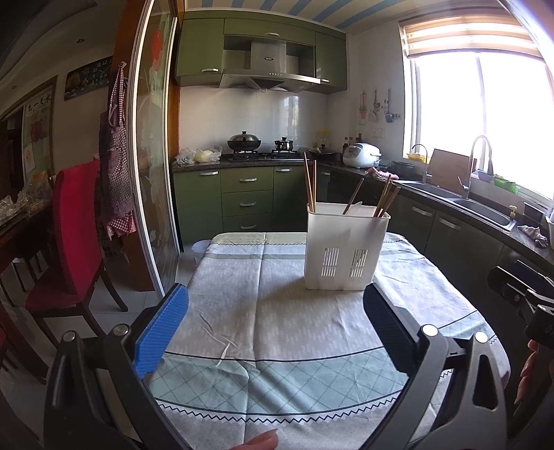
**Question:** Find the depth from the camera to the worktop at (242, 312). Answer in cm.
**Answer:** roughly 34.4 cm

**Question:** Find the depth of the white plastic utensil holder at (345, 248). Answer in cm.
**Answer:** roughly 35.7 cm

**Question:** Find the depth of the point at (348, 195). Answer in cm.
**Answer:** roughly 150.3 cm

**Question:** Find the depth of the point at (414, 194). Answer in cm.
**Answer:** roughly 94.0 cm

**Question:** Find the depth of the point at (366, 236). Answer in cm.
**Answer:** roughly 34.3 cm

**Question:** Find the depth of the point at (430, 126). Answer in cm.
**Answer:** roughly 128.0 cm

